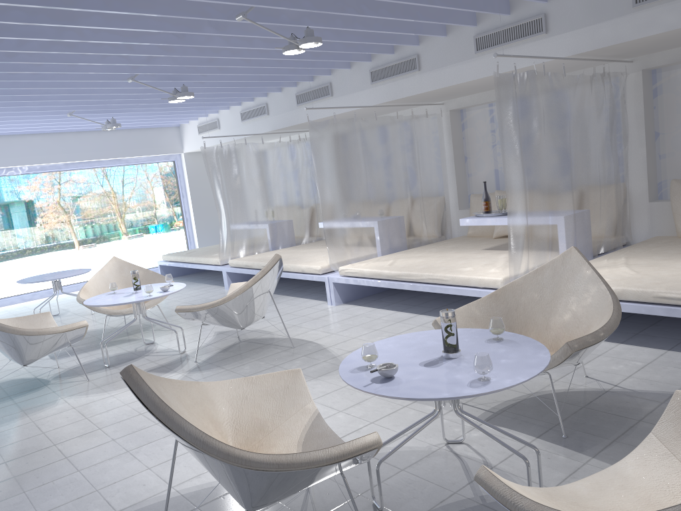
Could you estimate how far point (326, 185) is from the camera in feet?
19.4

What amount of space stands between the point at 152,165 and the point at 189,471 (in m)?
9.81

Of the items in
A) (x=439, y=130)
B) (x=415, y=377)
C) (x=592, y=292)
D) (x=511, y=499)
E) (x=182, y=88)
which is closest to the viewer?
(x=511, y=499)

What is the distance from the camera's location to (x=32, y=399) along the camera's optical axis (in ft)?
13.7

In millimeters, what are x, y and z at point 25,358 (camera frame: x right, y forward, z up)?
(-2271, 4253, -746)

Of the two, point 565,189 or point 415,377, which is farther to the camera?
point 565,189

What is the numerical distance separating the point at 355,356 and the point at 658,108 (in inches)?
173

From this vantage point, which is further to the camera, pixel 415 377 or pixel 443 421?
pixel 443 421

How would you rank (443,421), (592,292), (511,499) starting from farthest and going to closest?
(592,292) > (443,421) > (511,499)

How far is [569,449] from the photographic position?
2571 mm

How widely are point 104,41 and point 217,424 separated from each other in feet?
10.4

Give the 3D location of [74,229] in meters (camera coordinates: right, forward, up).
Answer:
(-4.88, 10.83, 0.48)

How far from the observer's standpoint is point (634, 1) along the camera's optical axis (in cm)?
422

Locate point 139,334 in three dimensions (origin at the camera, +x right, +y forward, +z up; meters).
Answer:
(-1.98, 5.80, -0.77)

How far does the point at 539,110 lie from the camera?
4.29 m

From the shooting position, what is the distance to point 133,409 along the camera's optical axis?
374cm

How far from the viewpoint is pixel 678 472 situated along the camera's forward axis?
5.74ft

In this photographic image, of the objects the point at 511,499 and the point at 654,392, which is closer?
the point at 511,499

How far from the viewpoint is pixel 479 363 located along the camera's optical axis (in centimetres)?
203

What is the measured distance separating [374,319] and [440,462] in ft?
8.67

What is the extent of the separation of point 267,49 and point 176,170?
5293 mm

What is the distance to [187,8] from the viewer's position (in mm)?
3919

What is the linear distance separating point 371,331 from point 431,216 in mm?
2485
